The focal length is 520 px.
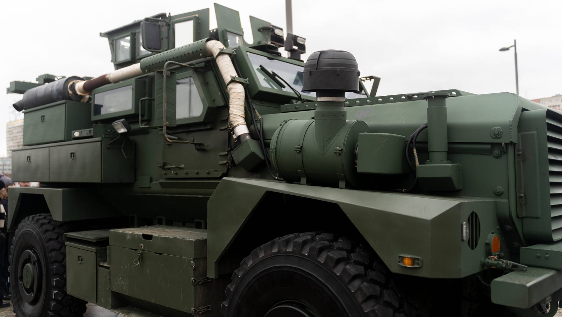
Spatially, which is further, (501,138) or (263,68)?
(263,68)

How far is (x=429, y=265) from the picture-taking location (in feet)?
8.80

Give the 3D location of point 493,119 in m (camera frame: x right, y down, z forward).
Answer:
(1.29, -0.24, 3.14)

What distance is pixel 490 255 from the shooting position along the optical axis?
9.58 feet

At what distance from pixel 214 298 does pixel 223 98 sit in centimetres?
171

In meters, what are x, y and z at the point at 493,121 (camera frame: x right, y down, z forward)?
(1.28, -0.23, 3.13)

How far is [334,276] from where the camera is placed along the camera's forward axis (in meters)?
2.97

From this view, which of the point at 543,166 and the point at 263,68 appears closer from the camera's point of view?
the point at 543,166

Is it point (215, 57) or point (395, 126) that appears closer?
point (395, 126)

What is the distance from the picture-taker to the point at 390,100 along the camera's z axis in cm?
388

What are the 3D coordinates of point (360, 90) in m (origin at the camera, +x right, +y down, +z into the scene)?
(0.90, -0.78, 5.91)

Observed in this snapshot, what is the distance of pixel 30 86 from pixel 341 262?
5.82 m

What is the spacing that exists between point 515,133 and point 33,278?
5349mm

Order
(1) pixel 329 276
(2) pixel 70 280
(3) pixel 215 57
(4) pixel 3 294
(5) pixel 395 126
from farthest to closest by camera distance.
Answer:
1. (4) pixel 3 294
2. (2) pixel 70 280
3. (3) pixel 215 57
4. (5) pixel 395 126
5. (1) pixel 329 276

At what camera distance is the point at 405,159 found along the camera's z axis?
3322mm

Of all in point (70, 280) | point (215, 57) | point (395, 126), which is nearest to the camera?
point (395, 126)

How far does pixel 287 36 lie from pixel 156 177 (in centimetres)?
213

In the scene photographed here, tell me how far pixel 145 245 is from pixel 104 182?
1.32m

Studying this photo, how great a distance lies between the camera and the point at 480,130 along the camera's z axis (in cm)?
315

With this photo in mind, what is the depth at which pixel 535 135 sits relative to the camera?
3.09 meters

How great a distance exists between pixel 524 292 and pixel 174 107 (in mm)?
3387

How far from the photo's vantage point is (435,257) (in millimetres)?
2680

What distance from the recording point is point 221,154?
454 cm
